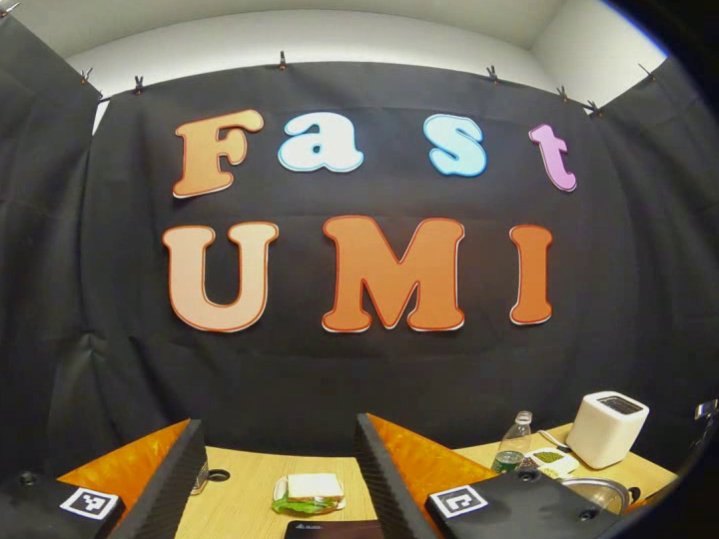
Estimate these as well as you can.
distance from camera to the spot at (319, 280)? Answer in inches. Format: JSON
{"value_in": 31.5}

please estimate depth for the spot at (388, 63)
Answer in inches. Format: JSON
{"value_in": 39.1}

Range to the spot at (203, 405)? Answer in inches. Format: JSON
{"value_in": 28.4}

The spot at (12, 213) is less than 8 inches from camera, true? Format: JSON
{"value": false}

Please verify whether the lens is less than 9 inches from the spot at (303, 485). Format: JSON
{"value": false}

